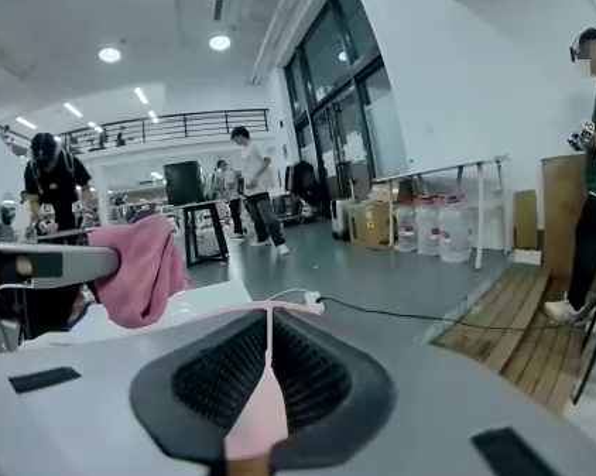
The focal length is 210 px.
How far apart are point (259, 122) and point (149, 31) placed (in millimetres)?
3799

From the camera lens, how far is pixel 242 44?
416.1 cm

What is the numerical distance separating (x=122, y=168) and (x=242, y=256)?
4758mm

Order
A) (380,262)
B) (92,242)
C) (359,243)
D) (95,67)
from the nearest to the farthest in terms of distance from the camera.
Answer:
(92,242) → (380,262) → (359,243) → (95,67)

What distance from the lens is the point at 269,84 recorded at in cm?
534.1

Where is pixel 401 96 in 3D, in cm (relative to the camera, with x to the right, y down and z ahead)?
(130.2, -163.7, 216.2)

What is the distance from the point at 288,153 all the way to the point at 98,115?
5.633 m

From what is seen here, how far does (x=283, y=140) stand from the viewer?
5330mm

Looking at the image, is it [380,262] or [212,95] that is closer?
[380,262]

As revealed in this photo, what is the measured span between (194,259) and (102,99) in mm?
5860

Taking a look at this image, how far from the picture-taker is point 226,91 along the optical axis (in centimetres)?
514.6

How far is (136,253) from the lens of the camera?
0.170 metres

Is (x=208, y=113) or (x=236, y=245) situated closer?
(x=236, y=245)

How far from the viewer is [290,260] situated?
7.522 ft

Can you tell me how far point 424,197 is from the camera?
1.888m

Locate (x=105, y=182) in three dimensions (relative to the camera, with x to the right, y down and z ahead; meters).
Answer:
(-4.970, -1.290, 4.157)

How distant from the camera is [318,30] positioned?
3.457 metres

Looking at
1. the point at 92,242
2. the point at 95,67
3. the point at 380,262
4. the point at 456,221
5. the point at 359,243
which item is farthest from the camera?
the point at 95,67

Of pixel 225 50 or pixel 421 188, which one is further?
pixel 225 50

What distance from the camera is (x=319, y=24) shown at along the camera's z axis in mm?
3350

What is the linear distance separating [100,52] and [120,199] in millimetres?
3847

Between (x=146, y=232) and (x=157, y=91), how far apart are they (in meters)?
6.836

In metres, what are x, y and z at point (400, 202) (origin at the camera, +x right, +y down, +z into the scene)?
(1.084, -0.348, 2.179)
